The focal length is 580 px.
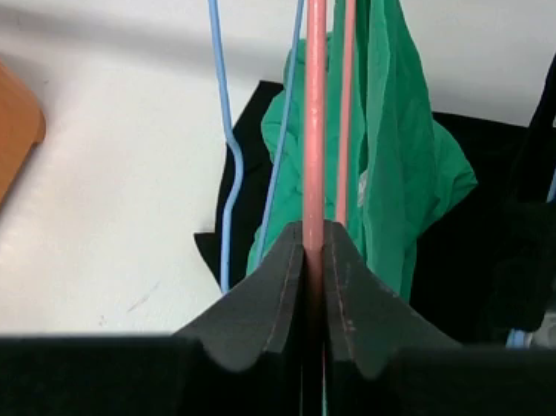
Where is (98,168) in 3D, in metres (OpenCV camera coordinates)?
(-0.206, -0.047, 0.680)

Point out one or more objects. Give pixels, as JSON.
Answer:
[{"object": "blue hanger", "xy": [215, 28]}]

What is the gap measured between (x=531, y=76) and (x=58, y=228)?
0.552 meters

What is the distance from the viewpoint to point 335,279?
0.104 meters

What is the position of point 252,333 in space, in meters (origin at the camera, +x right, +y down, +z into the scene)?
(-0.003, 0.017, 0.081)

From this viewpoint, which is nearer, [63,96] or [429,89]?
[429,89]

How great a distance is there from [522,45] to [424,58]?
11.1 cm

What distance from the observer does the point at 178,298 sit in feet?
2.000

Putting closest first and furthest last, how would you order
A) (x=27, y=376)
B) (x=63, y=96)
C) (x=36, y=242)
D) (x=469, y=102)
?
(x=27, y=376)
(x=469, y=102)
(x=36, y=242)
(x=63, y=96)

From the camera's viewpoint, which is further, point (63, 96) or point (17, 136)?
point (63, 96)

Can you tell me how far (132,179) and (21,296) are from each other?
170 mm

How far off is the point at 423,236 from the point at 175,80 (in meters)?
0.349

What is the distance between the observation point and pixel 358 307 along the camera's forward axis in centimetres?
9.1

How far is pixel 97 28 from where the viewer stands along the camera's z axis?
750 millimetres

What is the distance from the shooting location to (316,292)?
0.116m

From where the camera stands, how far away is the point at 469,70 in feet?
2.057

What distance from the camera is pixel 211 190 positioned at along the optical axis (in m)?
0.641

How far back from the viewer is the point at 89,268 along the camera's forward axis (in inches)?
25.23
